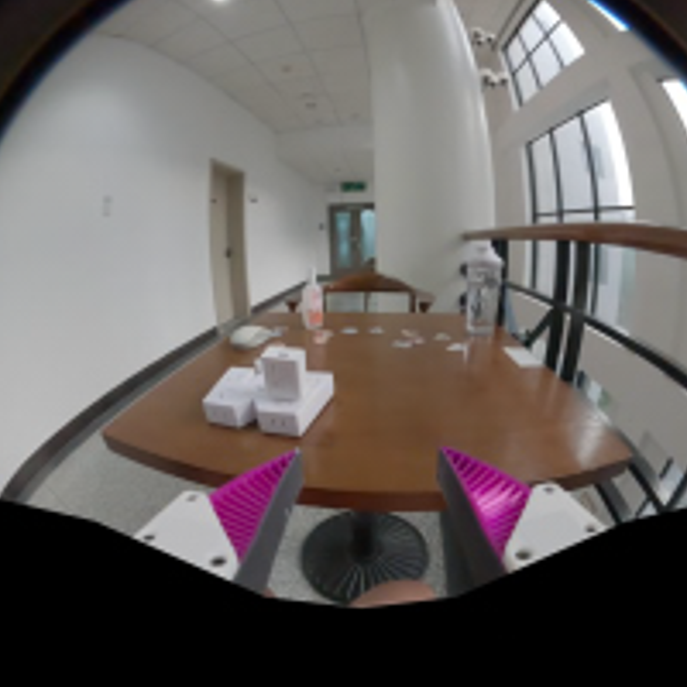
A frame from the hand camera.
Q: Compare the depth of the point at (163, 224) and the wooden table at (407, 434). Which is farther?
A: The point at (163, 224)
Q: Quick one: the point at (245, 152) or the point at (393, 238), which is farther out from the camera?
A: The point at (245, 152)
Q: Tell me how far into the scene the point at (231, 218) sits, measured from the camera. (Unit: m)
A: 3.53 metres
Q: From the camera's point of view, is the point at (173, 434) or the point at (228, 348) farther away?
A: The point at (228, 348)
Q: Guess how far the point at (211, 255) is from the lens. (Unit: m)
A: 3.19 metres
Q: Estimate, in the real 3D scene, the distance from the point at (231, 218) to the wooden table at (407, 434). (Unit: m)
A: 3.97 metres
